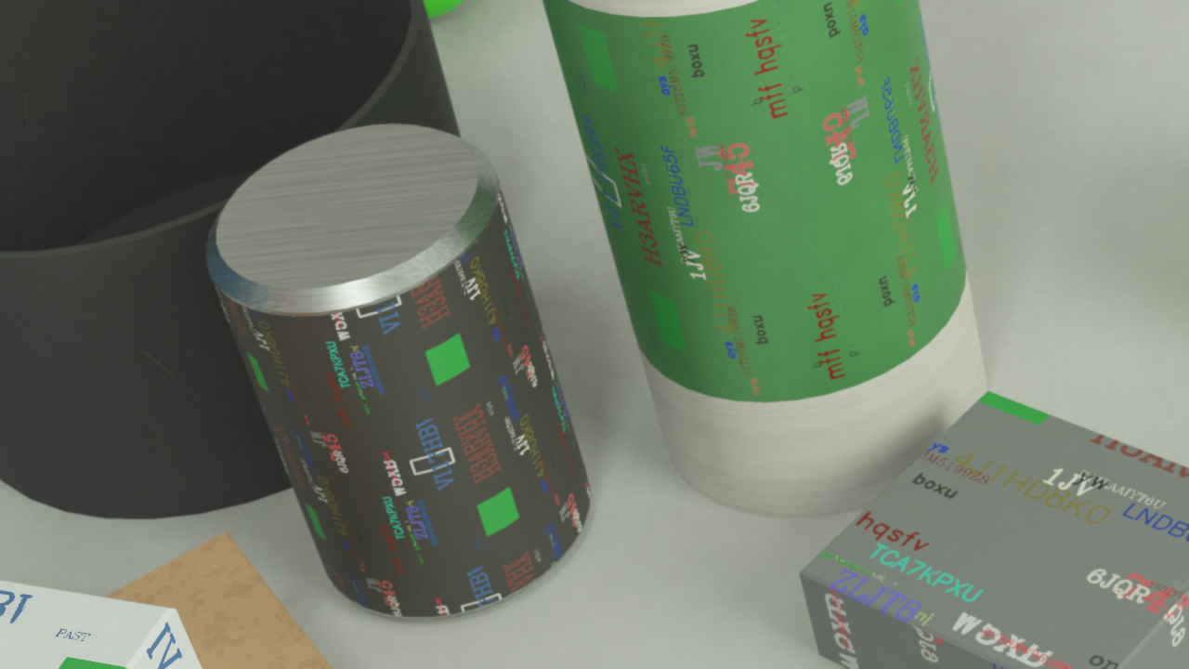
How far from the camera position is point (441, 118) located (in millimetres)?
778

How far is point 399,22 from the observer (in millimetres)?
818

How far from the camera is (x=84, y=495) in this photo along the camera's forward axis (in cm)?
77.5

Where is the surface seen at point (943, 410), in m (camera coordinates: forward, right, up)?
(0.709, 0.089, -0.019)

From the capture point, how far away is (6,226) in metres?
0.86

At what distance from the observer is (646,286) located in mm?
688

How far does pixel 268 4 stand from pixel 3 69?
0.08m

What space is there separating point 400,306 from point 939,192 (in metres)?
0.14

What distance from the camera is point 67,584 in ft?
2.49

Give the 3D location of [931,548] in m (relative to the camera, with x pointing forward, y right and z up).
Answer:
(0.653, 0.079, -0.050)

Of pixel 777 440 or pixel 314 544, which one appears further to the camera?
pixel 314 544

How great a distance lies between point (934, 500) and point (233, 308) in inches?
6.87

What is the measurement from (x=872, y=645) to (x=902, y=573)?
0.02 m

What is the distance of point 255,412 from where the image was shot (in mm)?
753

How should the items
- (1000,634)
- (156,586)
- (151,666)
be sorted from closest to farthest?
(151,666)
(1000,634)
(156,586)

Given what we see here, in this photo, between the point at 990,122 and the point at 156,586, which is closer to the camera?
the point at 156,586

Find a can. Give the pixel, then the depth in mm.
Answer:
(402, 369), 661 mm

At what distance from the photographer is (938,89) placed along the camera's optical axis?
852 millimetres
